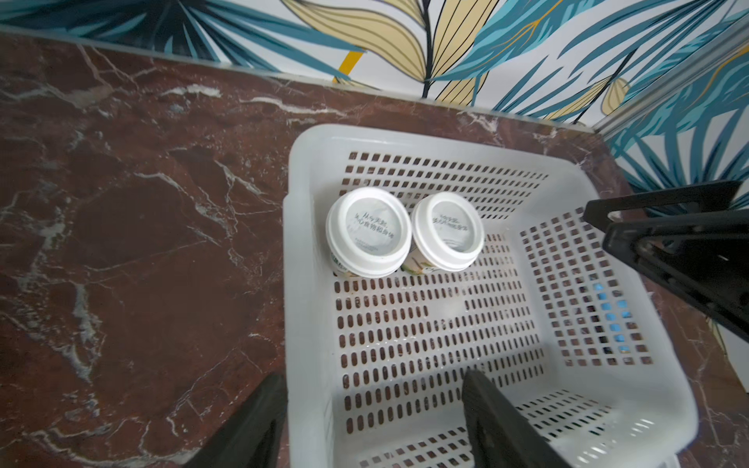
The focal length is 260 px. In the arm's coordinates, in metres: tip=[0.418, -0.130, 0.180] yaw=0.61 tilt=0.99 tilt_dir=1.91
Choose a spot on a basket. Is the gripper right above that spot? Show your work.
Basket: pixel (304, 324)
Spot straight below the gripper: (305, 377)
Offset right in the image ≈ -0.019 m
Offset up in the image ≈ 0.025 m
Image right, in the arm's axes = (cos(yaw), sin(yaw)) = (cos(0.61), sin(0.61)) = (0.820, 0.573)
Image up, in the arm's axes = (-sin(yaw), cos(yaw)) = (-0.573, 0.820)
Move = offset right · image right + offset up · image up = -0.019 · (0.820, 0.573) + 0.025 · (-0.573, 0.820) = (-0.030, 0.010) m
New position = tip + move = (0.418, -0.130) + (-0.030, 0.010) = (0.388, -0.120) m
Length of the move = √((-0.030)² + 0.010²) = 0.032 m
Lined up (within 0.02 m)? 0.032 ≥ 0.02, so no
